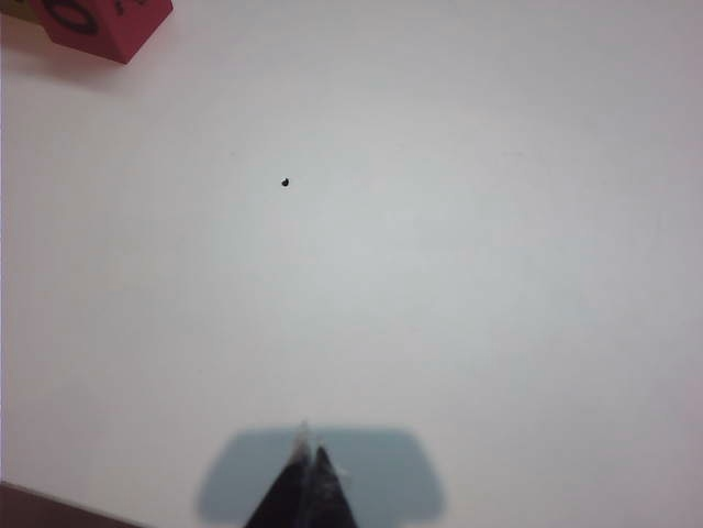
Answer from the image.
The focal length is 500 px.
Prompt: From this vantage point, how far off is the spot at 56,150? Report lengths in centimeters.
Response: 25.0 cm

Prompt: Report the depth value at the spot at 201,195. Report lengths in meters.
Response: 0.239 m

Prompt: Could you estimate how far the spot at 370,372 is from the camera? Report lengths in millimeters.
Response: 201 mm

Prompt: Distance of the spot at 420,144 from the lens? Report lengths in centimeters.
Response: 25.6 cm

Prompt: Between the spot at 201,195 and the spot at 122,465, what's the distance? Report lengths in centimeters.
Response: 12.0 cm

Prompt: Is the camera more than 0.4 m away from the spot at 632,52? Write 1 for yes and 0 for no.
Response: 0

